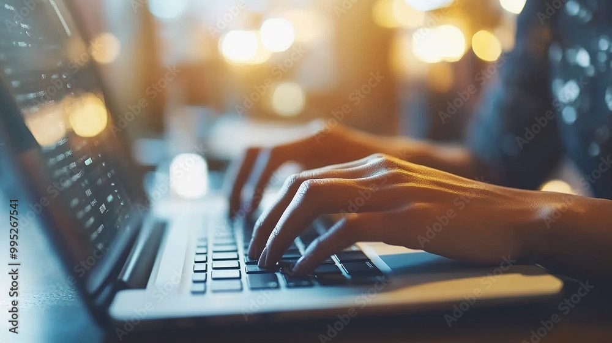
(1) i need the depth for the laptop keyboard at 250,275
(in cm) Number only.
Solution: 30
